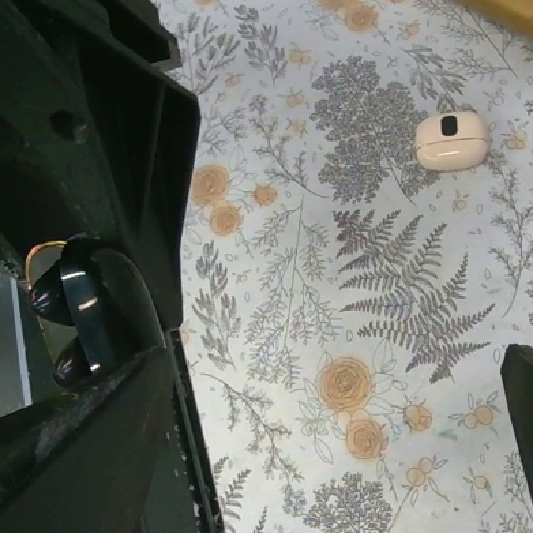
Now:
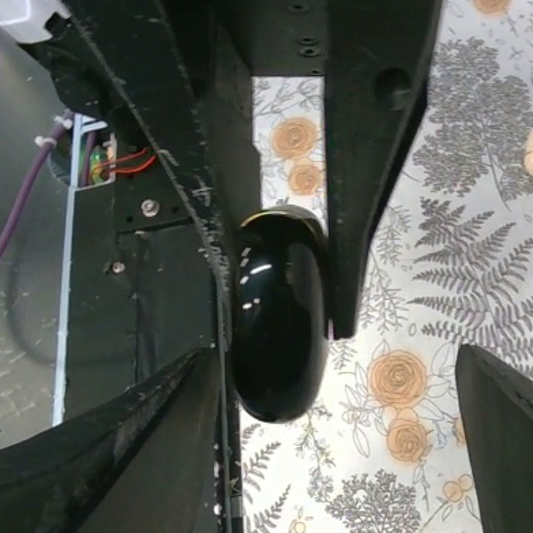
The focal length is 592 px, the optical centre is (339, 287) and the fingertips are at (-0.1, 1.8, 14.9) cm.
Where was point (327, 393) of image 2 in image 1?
[283, 413]
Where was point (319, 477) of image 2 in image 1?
[292, 493]
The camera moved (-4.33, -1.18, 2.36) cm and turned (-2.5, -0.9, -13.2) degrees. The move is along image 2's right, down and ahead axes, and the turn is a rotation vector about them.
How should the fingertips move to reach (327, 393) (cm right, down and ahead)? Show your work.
Same point in image 1: (283, 413)
Lens distortion: small
Corrected for the turn = (283, 413) rotated by (2.5, 0.9, 13.2) degrees = (269, 371)
Parallax in x = 269 - 327 = -58 px
Pixels from centre = 269 - 339 = -70 px
Depth = (focal length * move right - pixels from centre * move ahead) / parallax = (592 * (-4.33) - (-70) * 2.36) / (-58) = (-2563.36 - (-165.2)) / (-58) = -2398.16 / (-58) = 41.3 cm
Right of the camera = (x - centre x) * depth / focal length = (327 - 339) * 41.3 / 592 = -0.8 cm
Down from the camera = (y - centre y) * depth / focal length = (393 - 287) * 41.3 / 592 = 7.4 cm
Offset = (right, down, depth) - fingertips = (-0.8, 7.4, 41.3) - (-0.1, 1.8, 14.9) = (-0.7, 5.6, 26.4) cm
If I closed now, would that point be between the fingertips? no
